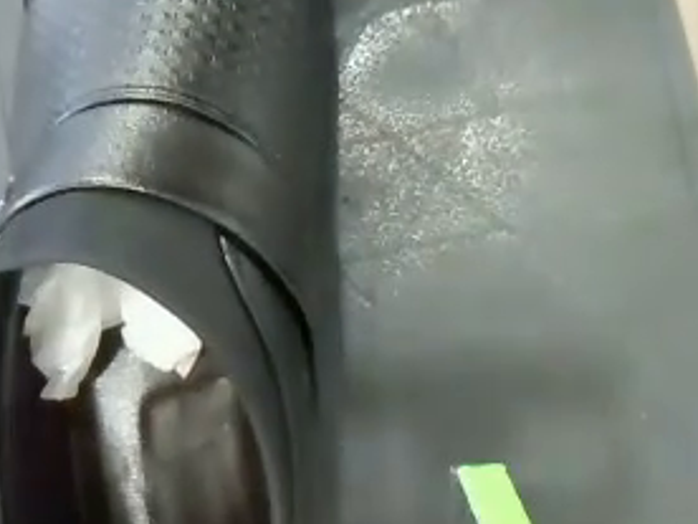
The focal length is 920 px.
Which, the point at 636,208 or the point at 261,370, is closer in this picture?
the point at 261,370

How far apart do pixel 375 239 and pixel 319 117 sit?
0.171ft

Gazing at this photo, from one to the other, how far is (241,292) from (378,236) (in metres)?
0.090

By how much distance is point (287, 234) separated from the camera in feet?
0.608

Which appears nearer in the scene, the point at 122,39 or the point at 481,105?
the point at 122,39

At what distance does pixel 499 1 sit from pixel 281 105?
0.087 meters

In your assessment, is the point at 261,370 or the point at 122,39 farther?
the point at 122,39

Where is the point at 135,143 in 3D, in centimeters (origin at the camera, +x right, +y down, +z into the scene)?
(-4.1, -2.3, 17.2)

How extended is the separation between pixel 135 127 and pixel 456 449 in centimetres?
13.1

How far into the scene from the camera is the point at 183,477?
216 millimetres

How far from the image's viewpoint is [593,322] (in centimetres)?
24.8

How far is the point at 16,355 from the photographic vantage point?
0.629 ft

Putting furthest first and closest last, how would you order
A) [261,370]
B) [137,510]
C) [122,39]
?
[137,510], [122,39], [261,370]

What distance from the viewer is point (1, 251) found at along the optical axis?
16.1 centimetres

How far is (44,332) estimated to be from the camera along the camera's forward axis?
20.5 centimetres

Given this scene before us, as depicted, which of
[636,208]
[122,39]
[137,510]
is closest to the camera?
[122,39]

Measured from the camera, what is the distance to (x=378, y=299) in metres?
0.253

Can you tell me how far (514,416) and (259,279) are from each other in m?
0.107

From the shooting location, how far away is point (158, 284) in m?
0.157

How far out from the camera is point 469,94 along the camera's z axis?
25.0cm

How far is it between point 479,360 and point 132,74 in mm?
124

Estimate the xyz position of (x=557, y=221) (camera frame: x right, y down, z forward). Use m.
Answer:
(0.058, -0.011, 0.249)

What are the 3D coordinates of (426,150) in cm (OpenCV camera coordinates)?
(2.2, -3.0, 25.2)
